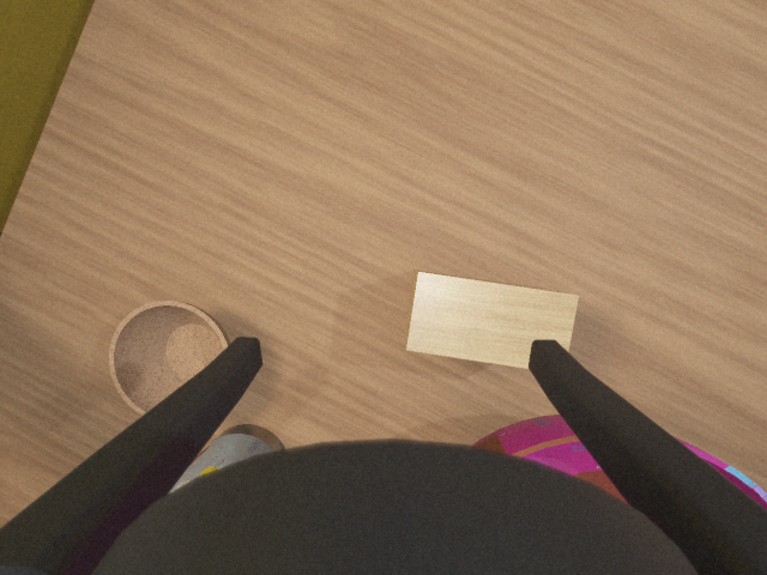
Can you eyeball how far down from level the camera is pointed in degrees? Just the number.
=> 85
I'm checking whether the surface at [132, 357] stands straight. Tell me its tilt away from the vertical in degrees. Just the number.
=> 29
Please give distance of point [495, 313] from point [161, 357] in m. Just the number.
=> 0.23
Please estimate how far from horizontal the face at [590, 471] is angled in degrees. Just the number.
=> 33
